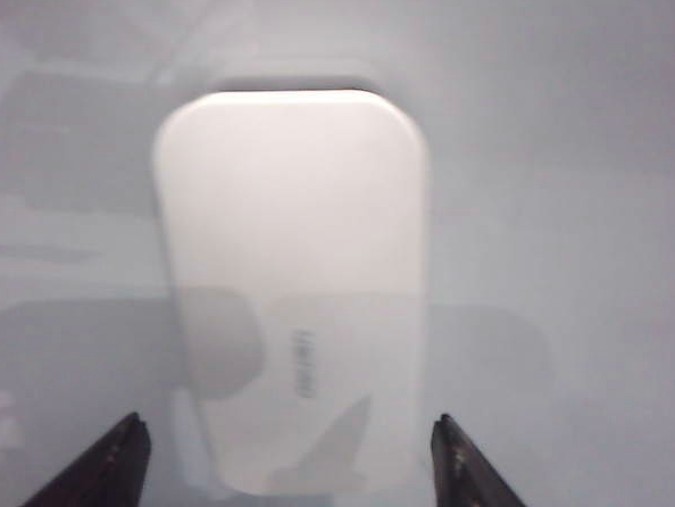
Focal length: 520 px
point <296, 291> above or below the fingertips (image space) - Above.
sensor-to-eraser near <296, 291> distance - 5.2in.
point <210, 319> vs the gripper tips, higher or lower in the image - Higher.
